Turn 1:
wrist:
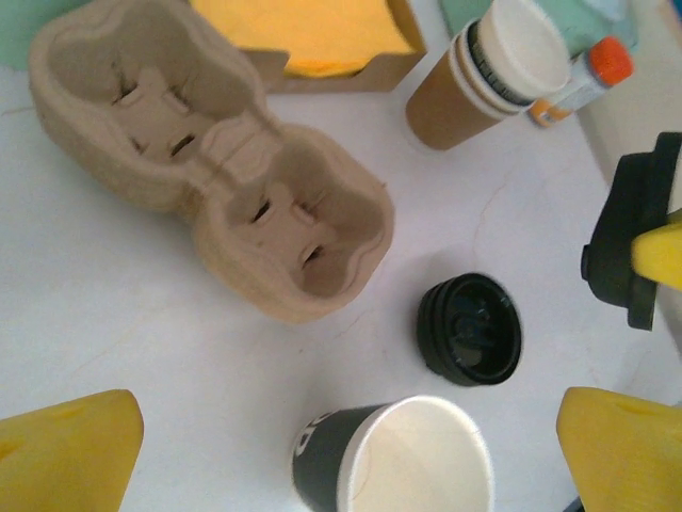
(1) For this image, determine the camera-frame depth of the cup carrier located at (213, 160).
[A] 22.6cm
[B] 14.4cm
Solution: A
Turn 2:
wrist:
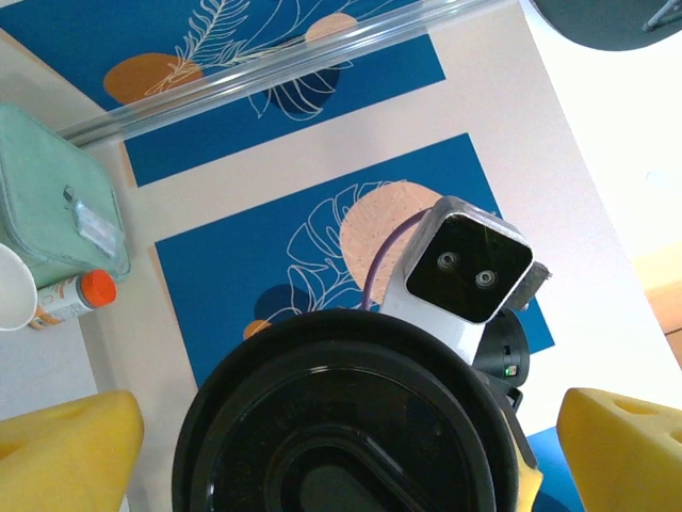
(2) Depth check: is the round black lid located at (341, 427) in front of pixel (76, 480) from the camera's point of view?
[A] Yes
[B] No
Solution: B
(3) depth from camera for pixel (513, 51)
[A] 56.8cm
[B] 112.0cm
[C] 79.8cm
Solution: C
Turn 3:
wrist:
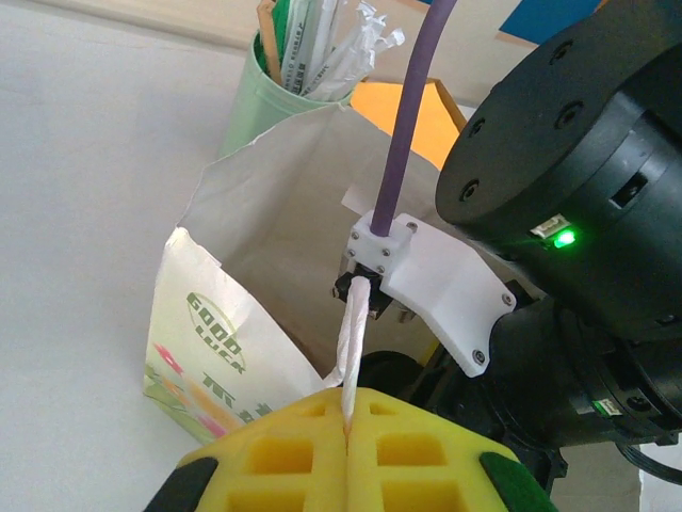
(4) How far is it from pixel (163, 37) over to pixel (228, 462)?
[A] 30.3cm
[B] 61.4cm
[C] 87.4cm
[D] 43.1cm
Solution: B
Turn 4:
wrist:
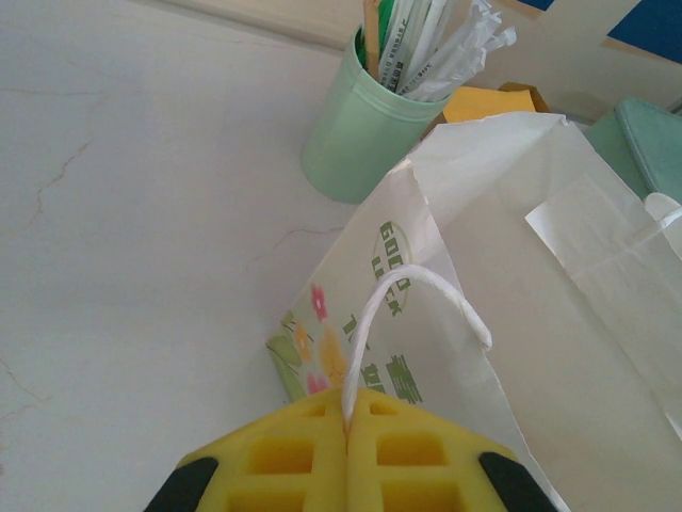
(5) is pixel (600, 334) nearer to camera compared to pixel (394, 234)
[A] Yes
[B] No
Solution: B
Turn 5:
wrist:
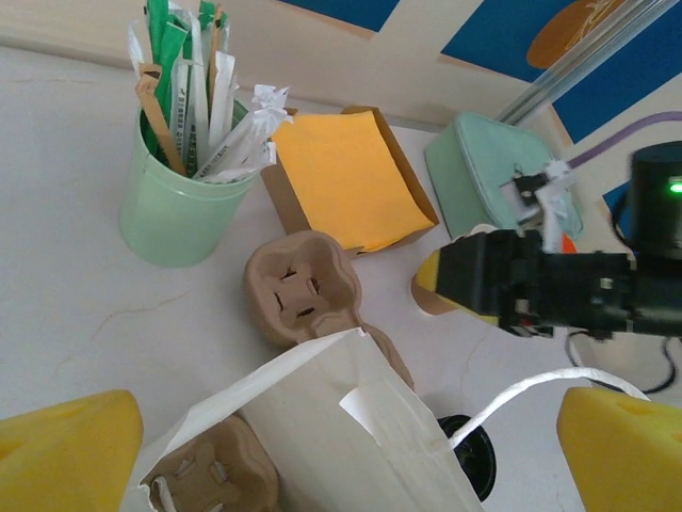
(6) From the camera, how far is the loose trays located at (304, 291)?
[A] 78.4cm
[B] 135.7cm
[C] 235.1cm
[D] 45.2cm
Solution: D
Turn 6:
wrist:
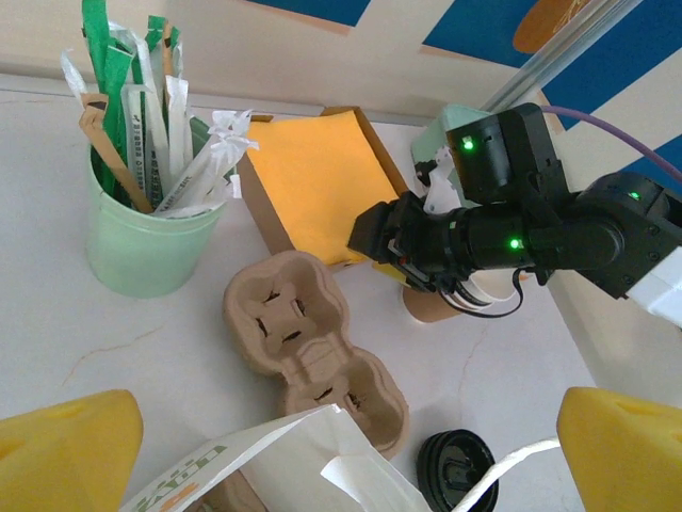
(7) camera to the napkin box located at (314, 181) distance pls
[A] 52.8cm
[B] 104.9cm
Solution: A
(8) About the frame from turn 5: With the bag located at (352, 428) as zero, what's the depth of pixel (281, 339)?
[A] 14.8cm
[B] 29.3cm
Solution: A
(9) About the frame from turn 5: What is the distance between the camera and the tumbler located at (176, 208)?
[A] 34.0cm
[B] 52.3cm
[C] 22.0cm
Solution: A
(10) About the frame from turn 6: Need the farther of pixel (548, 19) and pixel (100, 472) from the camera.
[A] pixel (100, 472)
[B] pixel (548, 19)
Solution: B
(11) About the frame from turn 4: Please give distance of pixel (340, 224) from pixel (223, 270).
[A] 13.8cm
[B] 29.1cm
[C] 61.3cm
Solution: A
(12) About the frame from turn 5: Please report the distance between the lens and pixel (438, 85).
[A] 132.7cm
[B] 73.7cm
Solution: B
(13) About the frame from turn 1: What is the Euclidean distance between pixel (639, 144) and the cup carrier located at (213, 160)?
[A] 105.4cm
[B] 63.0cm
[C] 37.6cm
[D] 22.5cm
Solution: B
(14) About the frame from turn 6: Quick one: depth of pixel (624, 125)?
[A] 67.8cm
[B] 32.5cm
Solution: A
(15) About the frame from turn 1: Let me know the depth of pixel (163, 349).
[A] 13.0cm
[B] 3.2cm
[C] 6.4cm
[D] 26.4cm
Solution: D
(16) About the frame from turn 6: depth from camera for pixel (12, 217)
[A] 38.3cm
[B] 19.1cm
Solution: A
